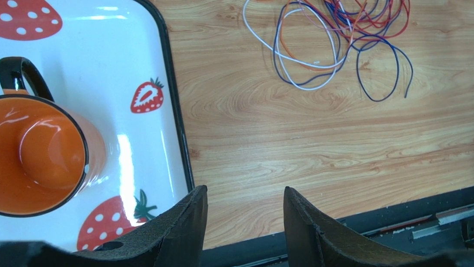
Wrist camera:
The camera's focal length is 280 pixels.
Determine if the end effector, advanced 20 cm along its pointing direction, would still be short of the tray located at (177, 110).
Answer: No
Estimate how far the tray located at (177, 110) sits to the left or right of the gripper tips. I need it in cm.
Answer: Left by 7.6 cm
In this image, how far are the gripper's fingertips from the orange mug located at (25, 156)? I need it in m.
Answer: Approx. 0.245 m
